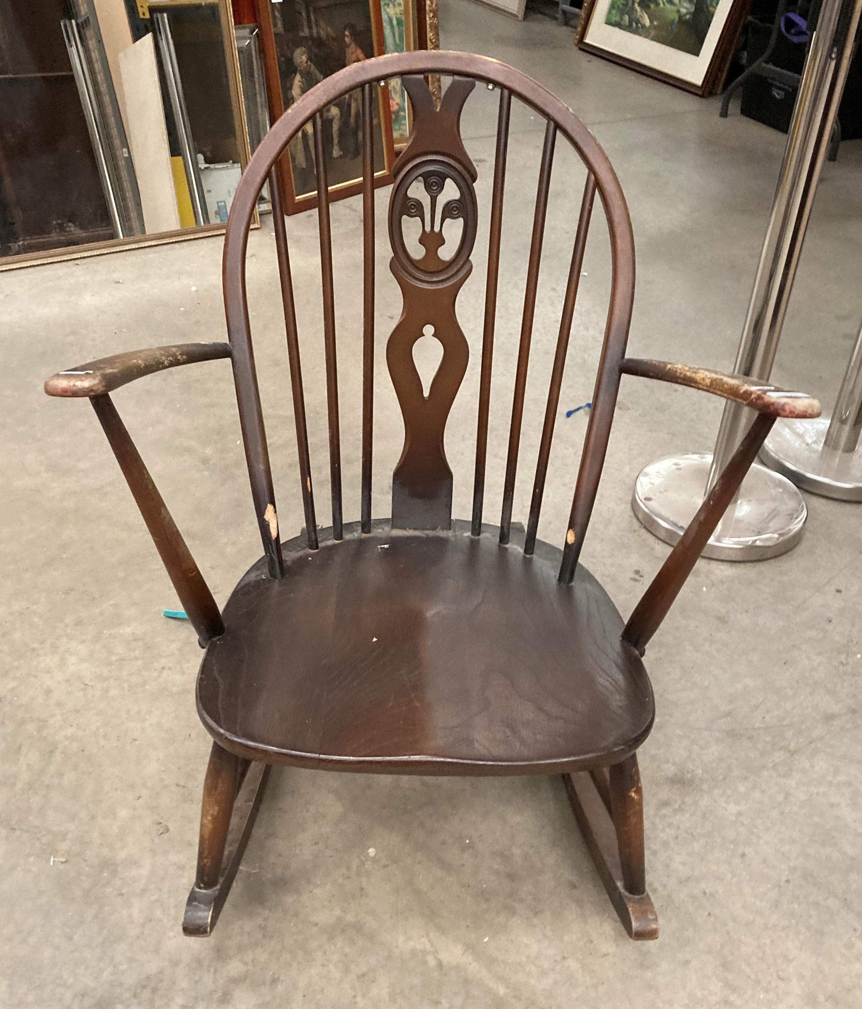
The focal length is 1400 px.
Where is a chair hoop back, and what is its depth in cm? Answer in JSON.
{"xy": [429, 298], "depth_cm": 154.9}
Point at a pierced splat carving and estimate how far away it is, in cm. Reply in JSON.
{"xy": [429, 298], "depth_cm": 154.9}
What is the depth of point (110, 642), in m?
1.950
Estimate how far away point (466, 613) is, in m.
1.524
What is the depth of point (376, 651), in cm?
147.4
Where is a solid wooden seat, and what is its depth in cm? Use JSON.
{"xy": [424, 659], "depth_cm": 146.6}
